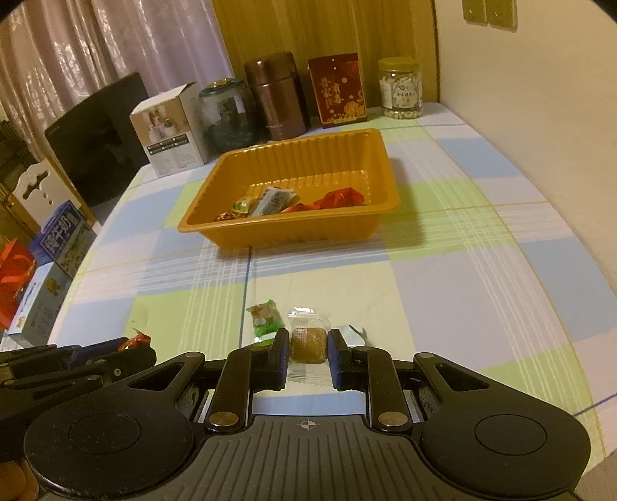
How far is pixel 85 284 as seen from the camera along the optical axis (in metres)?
0.41

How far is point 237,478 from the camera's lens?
0.04m

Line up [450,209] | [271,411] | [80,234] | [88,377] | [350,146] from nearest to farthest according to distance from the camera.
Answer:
1. [88,377]
2. [271,411]
3. [450,209]
4. [350,146]
5. [80,234]

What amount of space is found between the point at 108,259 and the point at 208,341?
1.035 feet

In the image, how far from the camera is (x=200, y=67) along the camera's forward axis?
1.18 m

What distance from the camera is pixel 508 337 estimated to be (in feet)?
0.75

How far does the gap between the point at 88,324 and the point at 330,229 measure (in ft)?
1.30

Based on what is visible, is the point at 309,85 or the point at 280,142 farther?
the point at 309,85

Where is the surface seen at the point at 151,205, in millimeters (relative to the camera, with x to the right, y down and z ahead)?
(-333, -128, 536)

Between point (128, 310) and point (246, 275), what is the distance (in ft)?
0.62

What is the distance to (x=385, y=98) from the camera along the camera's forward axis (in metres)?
0.56

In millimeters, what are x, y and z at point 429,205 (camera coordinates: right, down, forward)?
(169, -85, 374)

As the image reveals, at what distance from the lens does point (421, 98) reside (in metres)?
0.55

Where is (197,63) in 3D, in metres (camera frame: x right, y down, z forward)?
(-0.590, -1.069, 1.162)

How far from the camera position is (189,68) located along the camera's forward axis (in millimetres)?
1176

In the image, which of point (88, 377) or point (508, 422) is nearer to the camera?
point (508, 422)

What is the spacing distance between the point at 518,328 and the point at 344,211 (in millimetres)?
222

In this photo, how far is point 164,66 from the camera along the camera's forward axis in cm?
110.6

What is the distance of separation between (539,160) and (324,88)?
0.44 m

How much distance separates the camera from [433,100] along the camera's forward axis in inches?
24.83

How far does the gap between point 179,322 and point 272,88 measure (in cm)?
48.7

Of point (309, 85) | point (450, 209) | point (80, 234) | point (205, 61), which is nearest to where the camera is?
point (450, 209)
